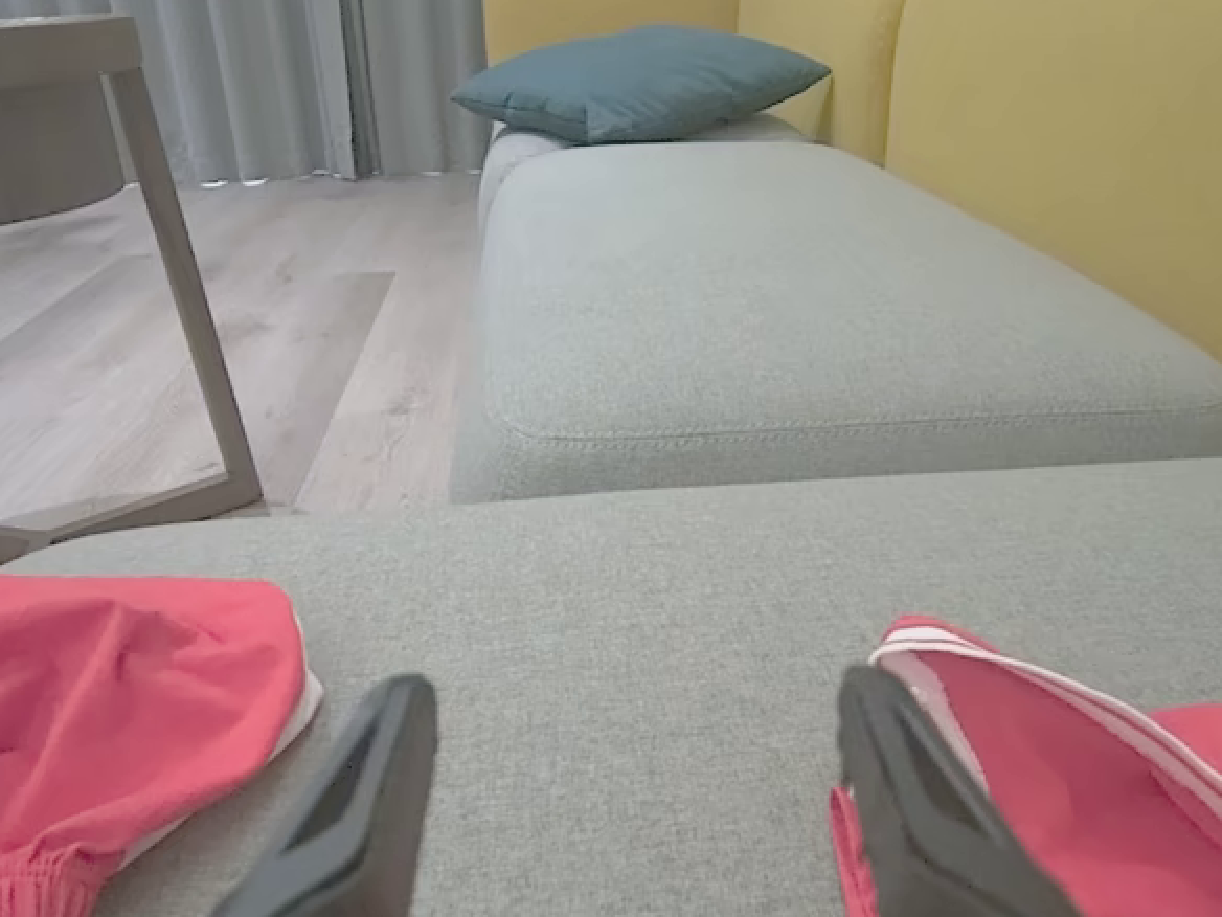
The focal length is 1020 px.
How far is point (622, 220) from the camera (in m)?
1.039
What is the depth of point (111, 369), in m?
1.814
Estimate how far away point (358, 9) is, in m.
3.278
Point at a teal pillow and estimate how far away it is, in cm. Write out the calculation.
Pixel: (664, 80)
Edges: (456, 91), (824, 76)
Size in pixels = √((824 − 456)² + (91 − 76)²) = 368 px
True size ≈ 63.8 cm
Depth = focal length × true size ÷ size in pixels = 1020 × 63.8 ÷ 368 = 176.8 cm
